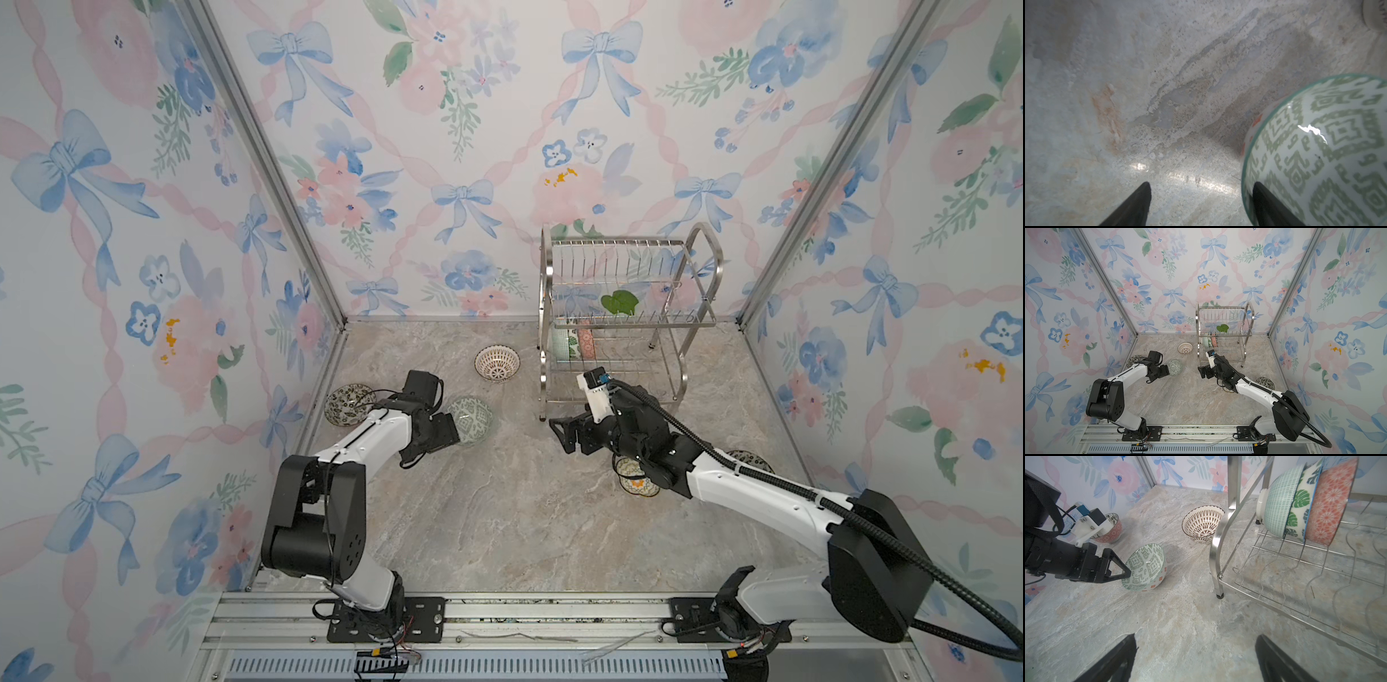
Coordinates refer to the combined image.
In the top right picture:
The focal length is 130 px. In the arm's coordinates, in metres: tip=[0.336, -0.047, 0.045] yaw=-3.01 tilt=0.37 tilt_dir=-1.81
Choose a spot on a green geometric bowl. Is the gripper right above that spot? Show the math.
Green geometric bowl: at (1318, 146)
Spot straight below the gripper: (1197, 165)
Gap right in the picture ≈ 0.109 m
Gap up in the picture ≈ 0.022 m
Picture right, in the arm's axes = (cos(yaw), sin(yaw)) = (cos(-3.01), sin(-3.01)) = (-0.991, -0.131)
Picture up, in the arm's axes = (-sin(yaw), cos(yaw)) = (0.131, -0.991)
Move = gap right × picture right + gap up × picture up = 0.109 × (-0.991, -0.131) + 0.022 × (0.131, -0.991) = (-0.105, -0.036) m
Goal = tip + move = (0.336, -0.047) + (-0.105, -0.036) = (0.231, -0.083) m
Distance to move = √((-0.105)² + (-0.036)²) = 0.111 m
Lined up (within 0.02 m)? 0.111 ≥ 0.02, so no
